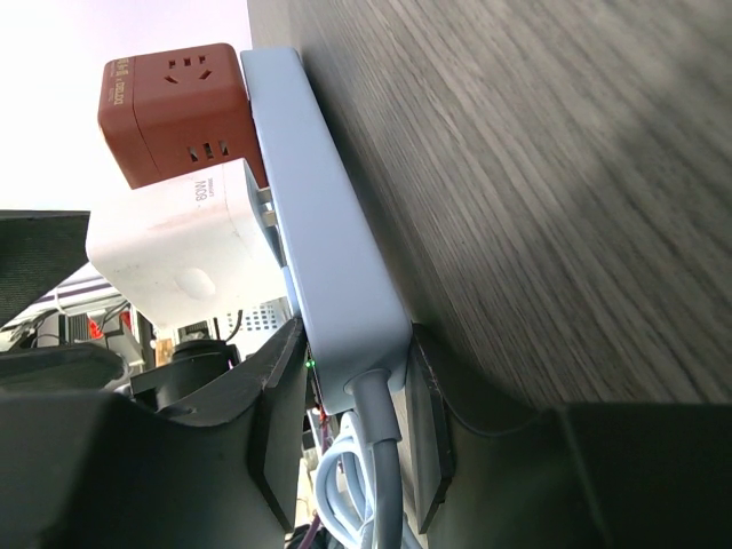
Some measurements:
measured depth of the white adapter seen at (178, 243): 14 centimeters
L/R of the red cube adapter seen at (174, 108) w.r.t. gripper: Left
the red cube adapter seen at (174, 108) axial distance ahead of gripper: 8 centimeters
the white adapter seen at (178, 243) lateral side relative to the gripper: Left
